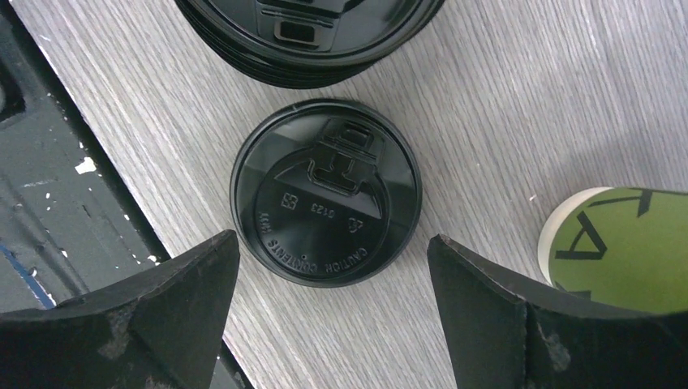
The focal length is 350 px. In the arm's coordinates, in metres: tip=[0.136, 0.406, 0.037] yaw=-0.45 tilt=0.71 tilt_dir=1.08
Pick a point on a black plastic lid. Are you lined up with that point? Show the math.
Black plastic lid: pixel (325, 190)
Going straight down, the gripper lands at: (332, 237)
Gap right in the image ~ -0.002 m
Gap up in the image ~ 0.021 m
Image right, in the arm's axes = (cos(yaw), sin(yaw)) = (cos(-0.45), sin(-0.45)) = (0.900, -0.435)
Image up, in the arm's axes = (-sin(yaw), cos(yaw)) = (0.435, 0.900)
Move = gap right * image right + gap up * image up = -0.002 * (0.900, -0.435) + 0.021 * (0.435, 0.900) = (0.007, 0.020) m
Target = tip + move = (0.136, 0.406) + (0.007, 0.020) = (0.143, 0.426) m
Distance to move = sqrt(0.007**2 + 0.020**2) = 0.021 m
Lined up (within 0.02 m)? 0.021 >= 0.02, so no
